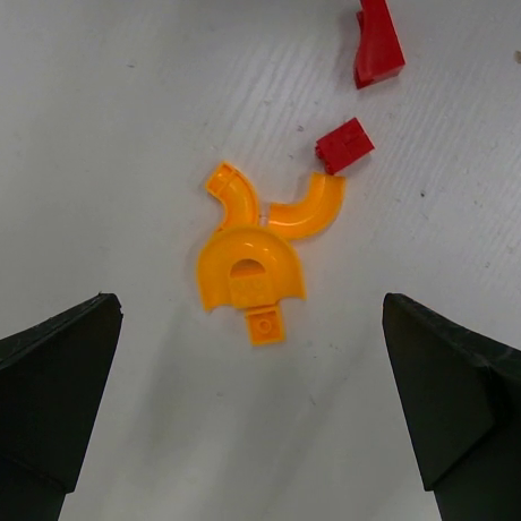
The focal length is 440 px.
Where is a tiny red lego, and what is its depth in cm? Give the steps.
Location: (346, 144)
Endpoints: (321, 159), (364, 132)
Size in pixels = sqrt((364 - 321)^2 + (159 - 132)^2) = 51 px
Actual size: about 2.1 cm
Depth = focal length * actual size / size in pixels = 440 * 2.1 / 51 = 18.1 cm
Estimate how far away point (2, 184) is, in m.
0.219
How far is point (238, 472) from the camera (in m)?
0.223
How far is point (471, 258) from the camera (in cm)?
20.1
